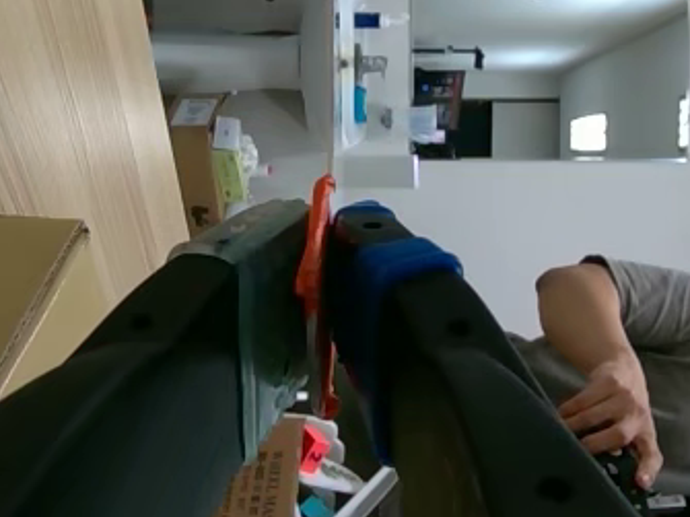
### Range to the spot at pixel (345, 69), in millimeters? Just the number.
2331

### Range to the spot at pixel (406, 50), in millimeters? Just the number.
2464

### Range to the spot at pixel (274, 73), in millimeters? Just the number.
2325

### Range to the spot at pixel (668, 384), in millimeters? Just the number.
1019

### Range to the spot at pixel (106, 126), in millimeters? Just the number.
480

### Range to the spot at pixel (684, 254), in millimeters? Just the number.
2485

